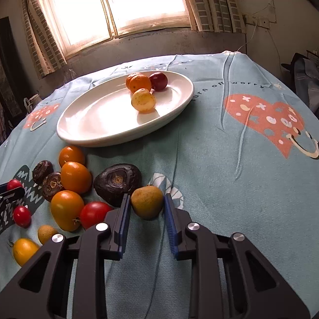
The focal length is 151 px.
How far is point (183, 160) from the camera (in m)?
0.155
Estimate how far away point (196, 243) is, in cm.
6.4
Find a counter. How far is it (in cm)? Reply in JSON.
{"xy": [236, 196], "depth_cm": 11.3}
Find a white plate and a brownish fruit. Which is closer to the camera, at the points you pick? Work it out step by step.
White plate: pixel (91, 122), depth ~ 25.9 cm
Brownish fruit: pixel (147, 201), depth ~ 11.1 cm
Compare the depths: 11.1 < 25.9
Answer: brownish fruit
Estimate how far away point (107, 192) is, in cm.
13.4
